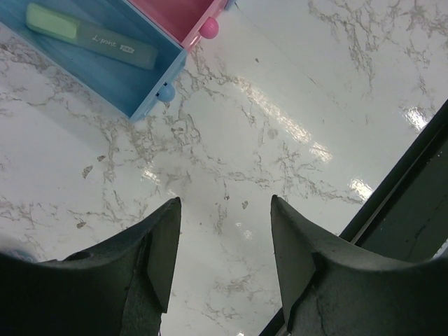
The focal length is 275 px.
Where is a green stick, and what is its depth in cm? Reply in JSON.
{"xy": [91, 35], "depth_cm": 25.6}
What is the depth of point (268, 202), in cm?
34.6
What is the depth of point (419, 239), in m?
0.40
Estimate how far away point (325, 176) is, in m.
0.36
